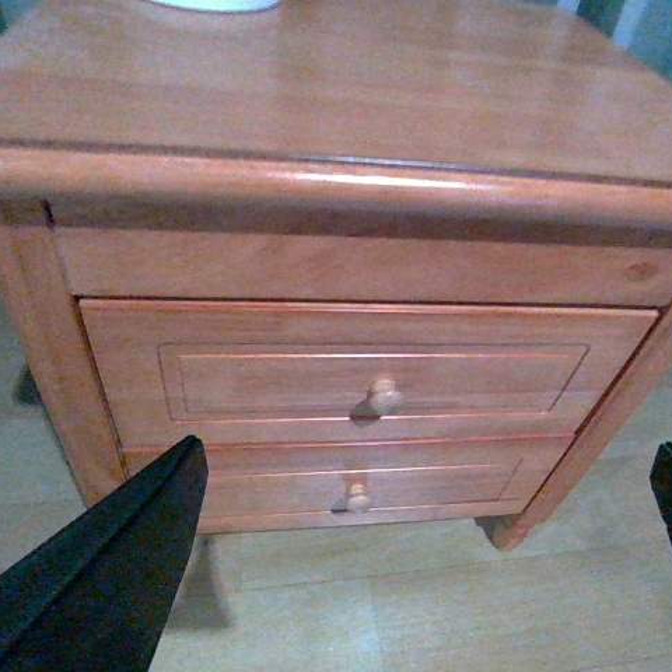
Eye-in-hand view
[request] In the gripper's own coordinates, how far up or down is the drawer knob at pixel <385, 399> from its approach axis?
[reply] Down 15.1 centimetres.
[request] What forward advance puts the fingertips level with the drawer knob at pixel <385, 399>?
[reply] 22.9 centimetres.
